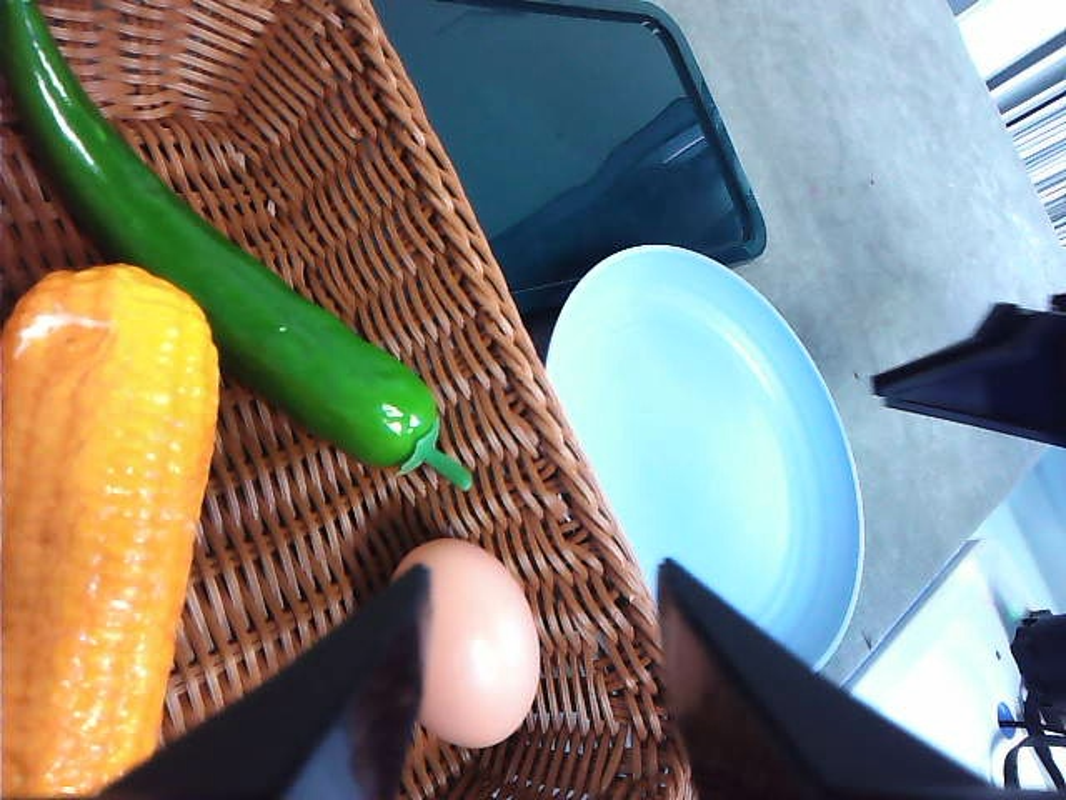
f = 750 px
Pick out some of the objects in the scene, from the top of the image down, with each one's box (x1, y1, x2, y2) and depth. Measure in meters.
- green chili pepper: [0, 0, 471, 488]; 0.218 m
- brown wicker basket: [0, 0, 690, 798]; 0.254 m
- black tray: [375, 0, 766, 327]; 0.383 m
- light blue plate: [546, 247, 863, 668]; 0.378 m
- yellow corn cob: [0, 265, 218, 797]; 0.170 m
- brown egg: [395, 540, 540, 748]; 0.209 m

